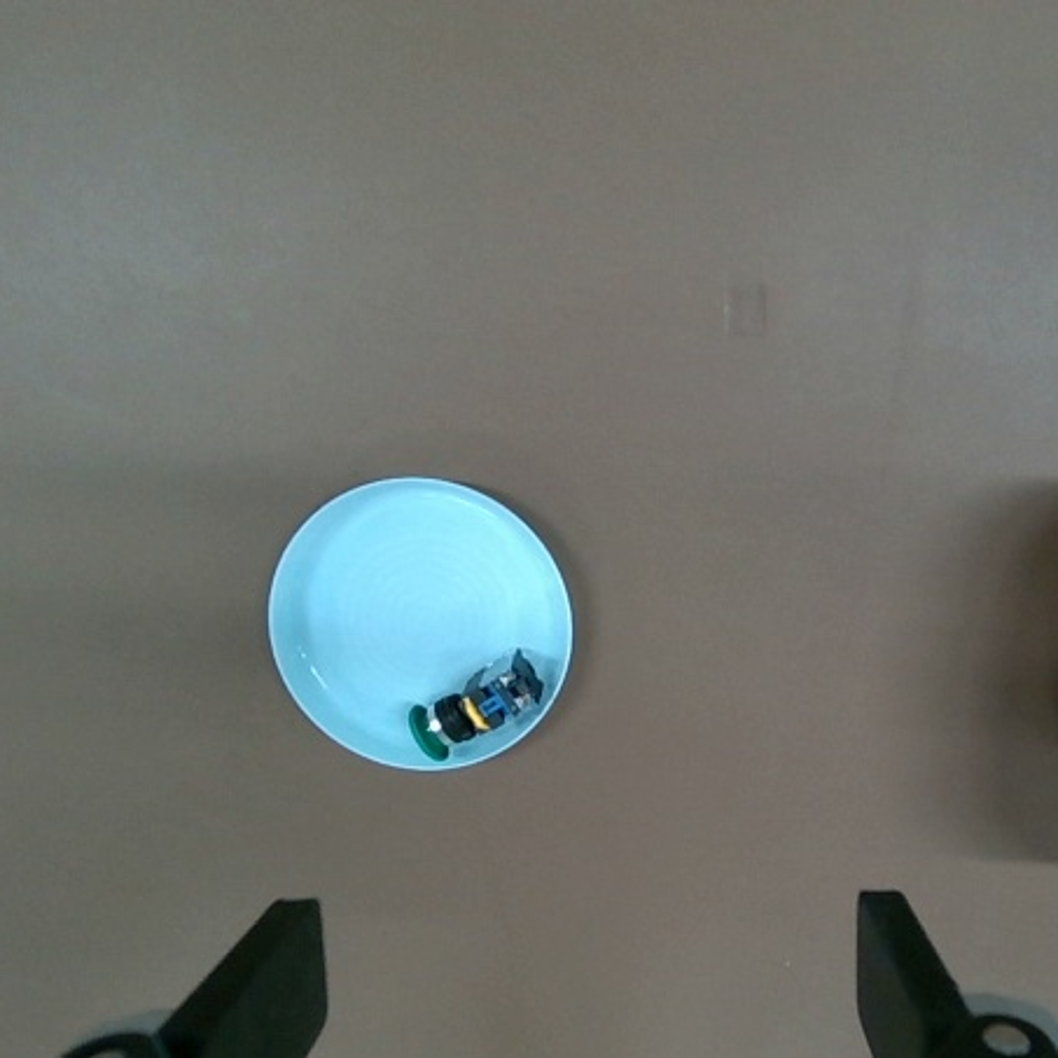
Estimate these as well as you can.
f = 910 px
**Compared to 10 in, is the light blue plate at pixel (409, 582) wider?
1) Yes 2) No**
2) No

**What's the z-distance of the light blue plate at pixel (409, 582) from the camera?
1) 22 in 2) 15 in**
1) 22 in

